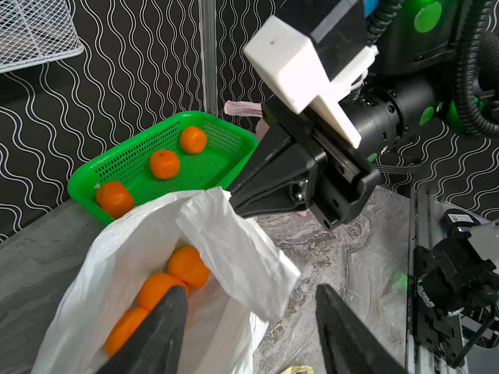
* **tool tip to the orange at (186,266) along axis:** 19.4 cm.
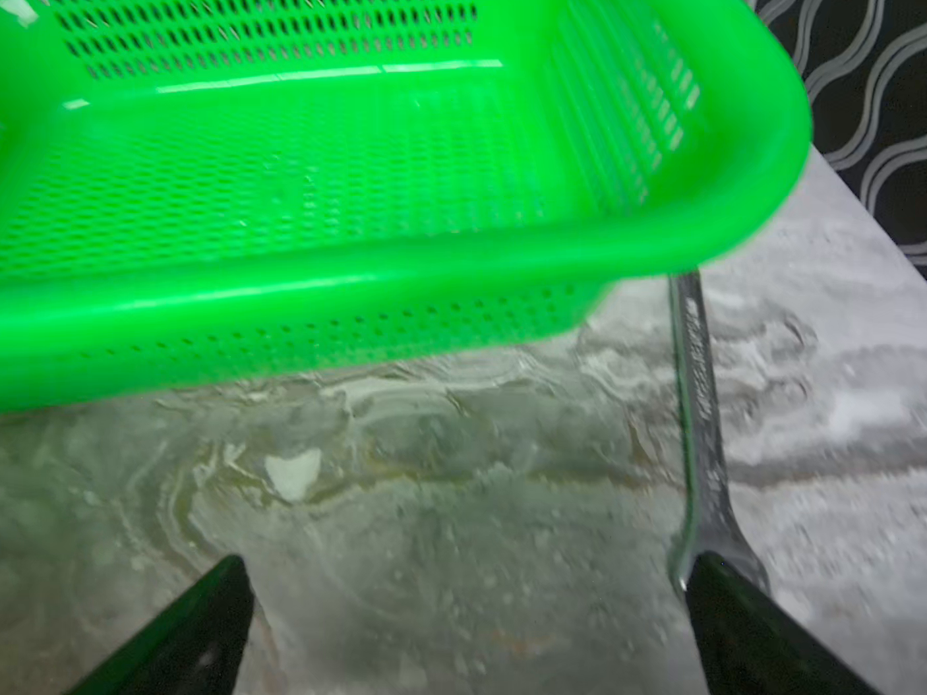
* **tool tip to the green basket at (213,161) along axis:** 20.7 cm.
